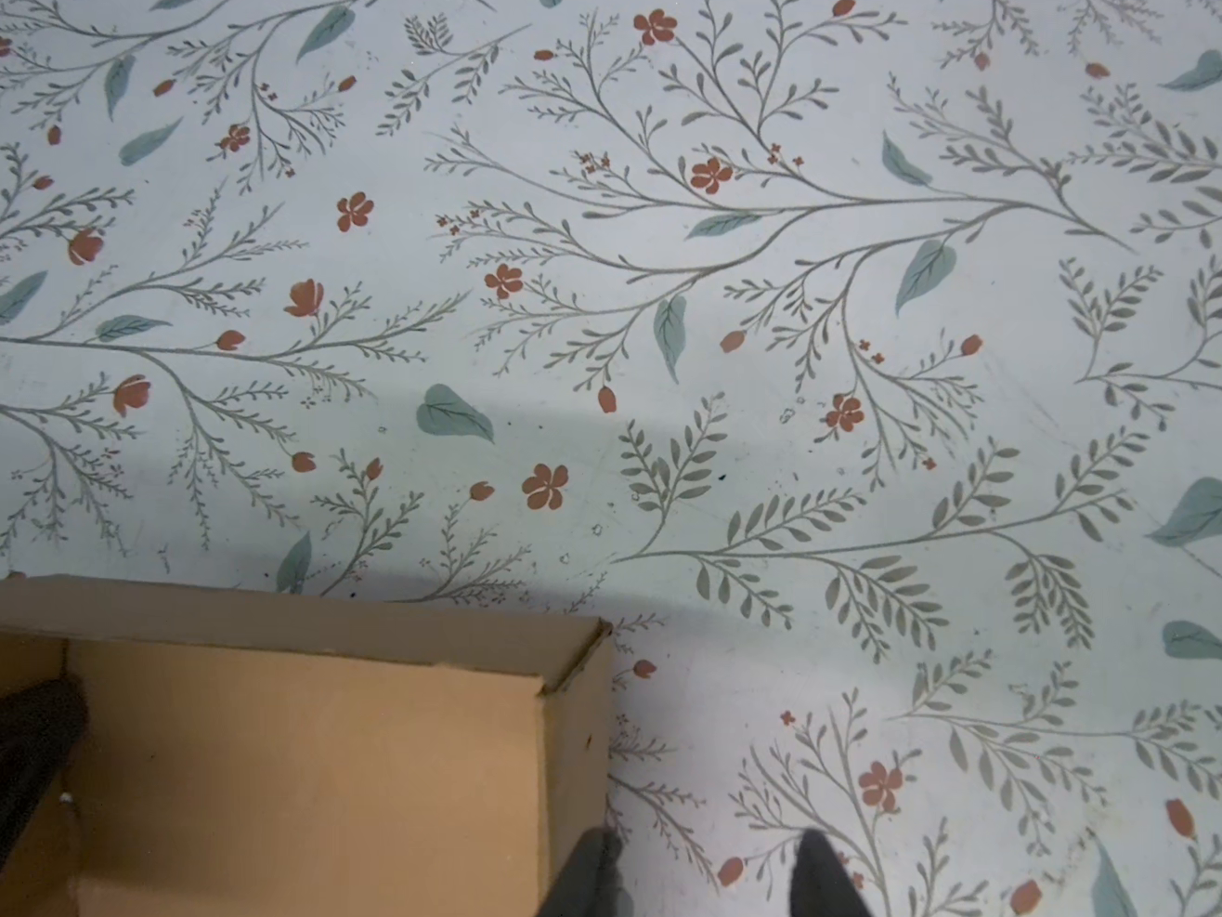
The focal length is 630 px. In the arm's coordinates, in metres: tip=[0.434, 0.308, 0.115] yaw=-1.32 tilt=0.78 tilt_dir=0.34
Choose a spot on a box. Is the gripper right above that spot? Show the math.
Box: at (292, 856)
Where the gripper would land: (723, 789)
Offset right in the image ≈ -0.121 m
Offset up in the image ≈ -0.016 m
Image right, in the arm's axes = (cos(yaw), sin(yaw)) = (cos(-1.32), sin(-1.32)) = (0.248, -0.969)
Image up, in the arm's axes = (-sin(yaw), cos(yaw)) = (0.969, 0.248)
Move = offset right × image right + offset up × image up = -0.121 × (0.248, -0.969) + (-0.016) × (0.969, 0.248) = (-0.046, 0.113) m
New position = tip + move = (0.434, 0.308) + (-0.046, 0.113) = (0.388, 0.421) m
Length of the move = √((-0.046)² + 0.113²) = 0.122 m
Lined up (within 0.02 m)? 0.122 ≥ 0.02, so no
